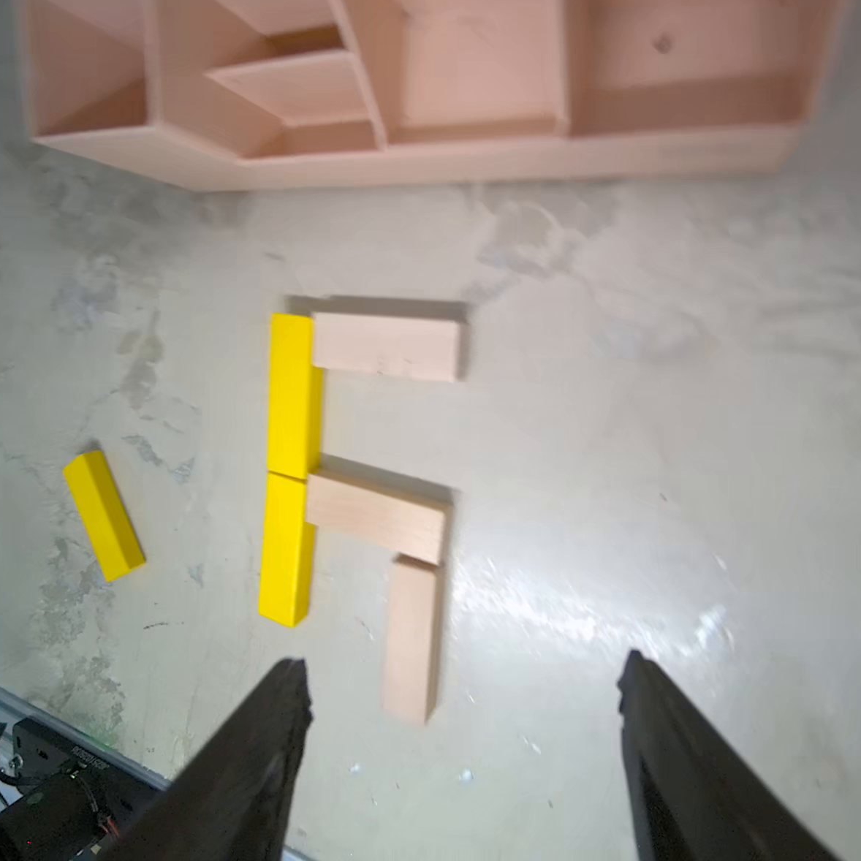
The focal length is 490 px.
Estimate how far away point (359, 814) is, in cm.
33.1
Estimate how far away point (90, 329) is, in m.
0.380
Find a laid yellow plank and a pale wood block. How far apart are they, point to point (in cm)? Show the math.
Laid yellow plank: at (288, 539), depth ≈ 30.8 cm
Pale wood block: at (370, 344), depth ≈ 27.0 cm
Offset across the image ≈ 12.3 cm
Depth offset = 30.8 - 27.0 = 3.8 cm
Distance = √(offset across the image² + depth offset²) = √(12.3² + 3.8²) = 12.9 cm
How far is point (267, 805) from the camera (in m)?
0.081
